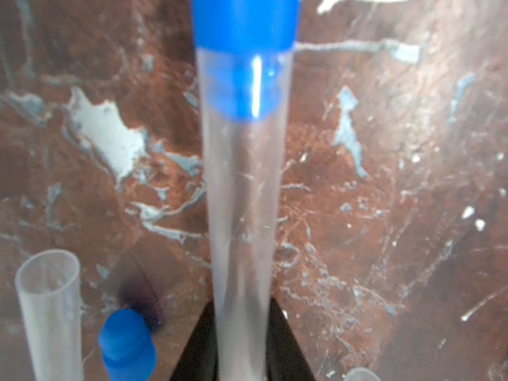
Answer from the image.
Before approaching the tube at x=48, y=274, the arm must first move 6.2 cm left and 1.8 cm up.
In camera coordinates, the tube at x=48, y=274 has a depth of 8.8 cm.
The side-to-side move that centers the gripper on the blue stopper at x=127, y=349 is 3.7 cm left.
